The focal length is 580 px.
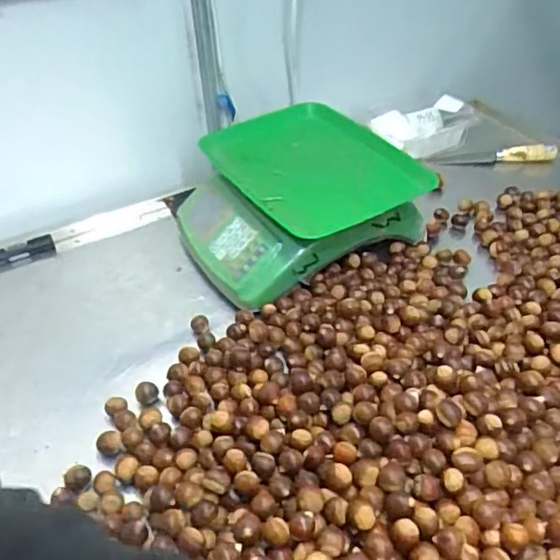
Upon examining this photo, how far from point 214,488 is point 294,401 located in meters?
0.121

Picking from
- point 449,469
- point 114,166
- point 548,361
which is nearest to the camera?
point 449,469

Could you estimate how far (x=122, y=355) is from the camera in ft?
2.328

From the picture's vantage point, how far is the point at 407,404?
56.5 cm

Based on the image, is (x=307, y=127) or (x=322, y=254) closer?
(x=322, y=254)

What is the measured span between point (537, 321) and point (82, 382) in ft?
1.754

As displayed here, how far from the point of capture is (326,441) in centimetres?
56.2

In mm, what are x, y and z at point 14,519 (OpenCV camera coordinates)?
(-154, 138, 336)

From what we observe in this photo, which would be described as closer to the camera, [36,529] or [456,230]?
[36,529]

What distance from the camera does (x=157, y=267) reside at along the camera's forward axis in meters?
0.807

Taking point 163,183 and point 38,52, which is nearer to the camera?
point 38,52

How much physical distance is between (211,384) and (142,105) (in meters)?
0.490

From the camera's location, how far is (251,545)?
0.483 metres

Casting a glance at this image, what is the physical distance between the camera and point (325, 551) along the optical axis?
45.6cm

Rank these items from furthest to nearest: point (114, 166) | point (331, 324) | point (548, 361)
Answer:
point (114, 166)
point (331, 324)
point (548, 361)

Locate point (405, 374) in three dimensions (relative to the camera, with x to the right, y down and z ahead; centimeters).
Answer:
(13.2, 9.9, 61.0)

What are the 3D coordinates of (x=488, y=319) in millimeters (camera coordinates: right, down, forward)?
(248, 46, 692)

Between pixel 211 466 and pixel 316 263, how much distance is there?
290mm

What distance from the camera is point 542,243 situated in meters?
0.800

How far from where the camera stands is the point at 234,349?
25.99 inches

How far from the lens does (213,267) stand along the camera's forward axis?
77.8 cm

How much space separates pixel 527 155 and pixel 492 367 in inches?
20.22

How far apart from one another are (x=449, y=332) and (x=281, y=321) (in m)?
0.196
